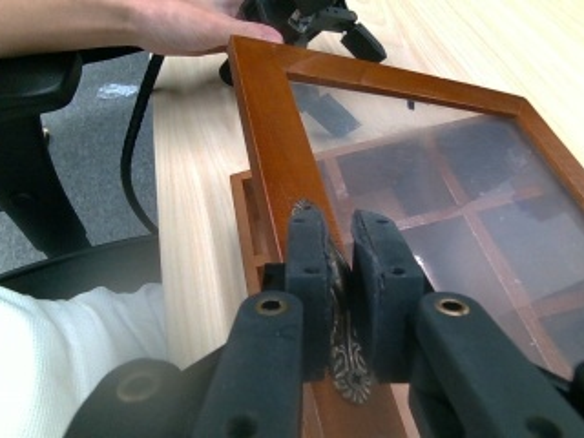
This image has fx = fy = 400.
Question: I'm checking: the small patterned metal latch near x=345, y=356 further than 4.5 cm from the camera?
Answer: yes

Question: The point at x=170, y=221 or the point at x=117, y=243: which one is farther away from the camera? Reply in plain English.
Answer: Of the point at x=170, y=221 and the point at x=117, y=243, the one sitting further away is the point at x=117, y=243.

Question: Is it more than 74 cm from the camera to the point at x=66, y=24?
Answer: no

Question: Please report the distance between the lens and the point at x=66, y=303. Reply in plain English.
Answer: The point at x=66, y=303 appears at a camera distance of 37.5 cm.

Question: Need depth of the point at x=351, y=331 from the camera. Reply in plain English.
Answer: The depth of the point at x=351, y=331 is 9.3 cm.

